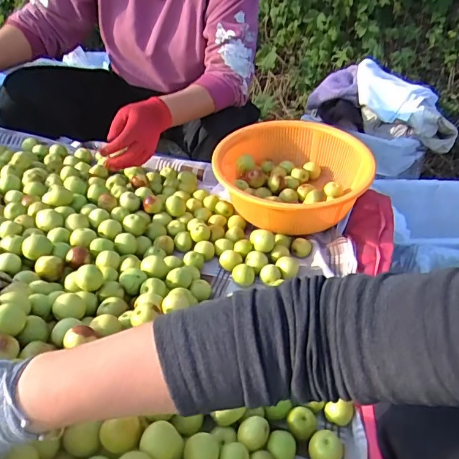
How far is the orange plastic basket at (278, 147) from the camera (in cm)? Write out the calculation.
Endpoints: (213, 173), (376, 173)
True size ≈ 27.9 cm
Size in pixels = 376 − 213 = 163 px
Focal length ≈ 450 px
Distance from the camera = focal length × true size / size in pixels = 450 × 27.9 / 163 = 77.0 cm
